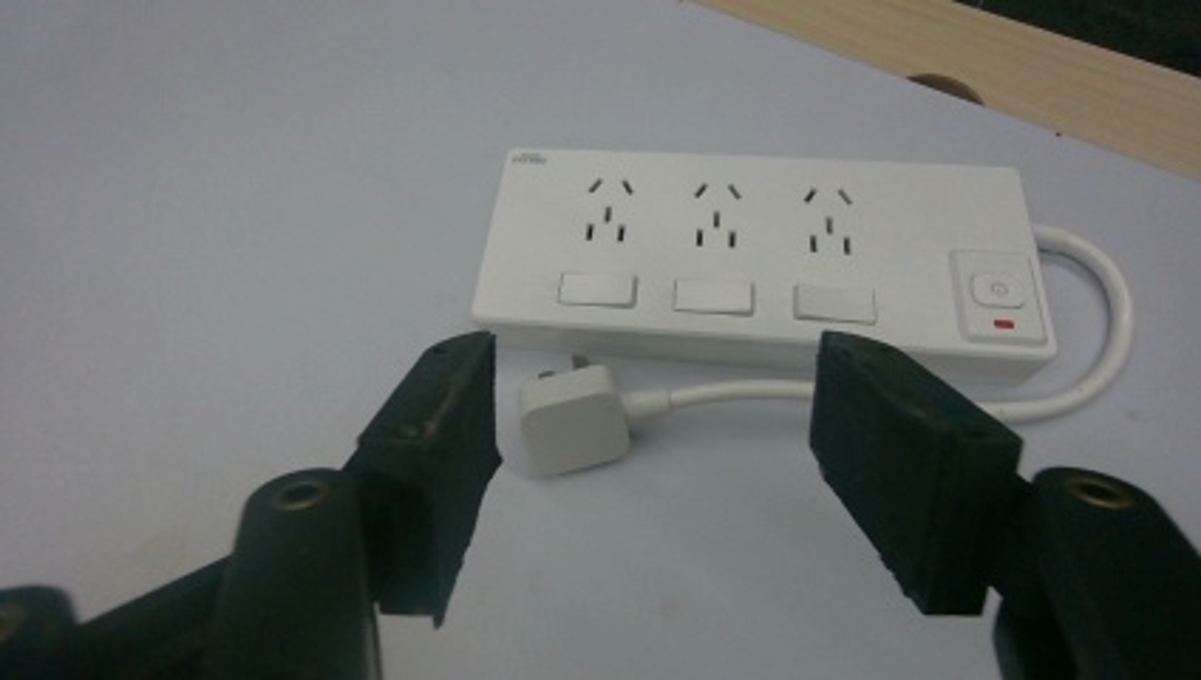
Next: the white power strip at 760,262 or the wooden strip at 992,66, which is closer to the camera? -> The white power strip.
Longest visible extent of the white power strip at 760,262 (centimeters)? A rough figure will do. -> It measures roughly 21 cm.
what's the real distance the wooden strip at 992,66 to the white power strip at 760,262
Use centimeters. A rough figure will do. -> They're about 22 cm apart.
